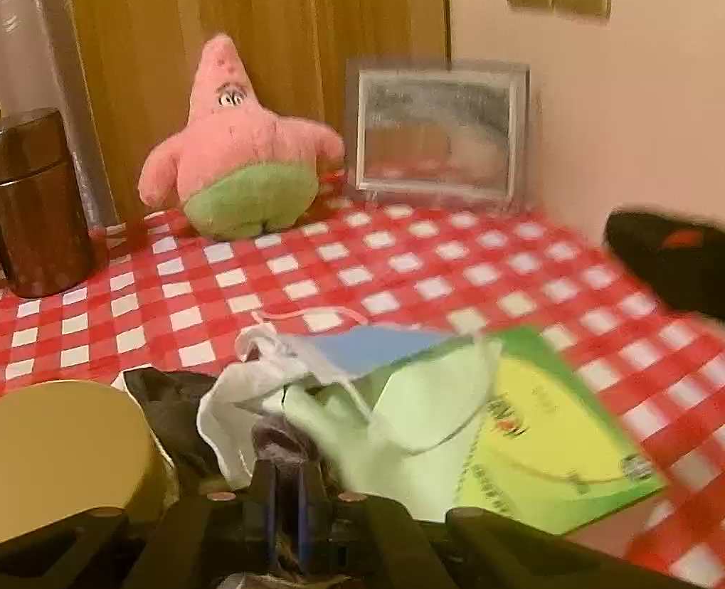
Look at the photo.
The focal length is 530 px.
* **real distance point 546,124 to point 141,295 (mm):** 497
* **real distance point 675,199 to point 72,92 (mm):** 1412
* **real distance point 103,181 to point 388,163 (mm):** 370
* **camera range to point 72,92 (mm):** 1226
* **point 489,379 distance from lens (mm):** 254
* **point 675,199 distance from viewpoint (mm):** 442
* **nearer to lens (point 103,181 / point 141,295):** point 141,295
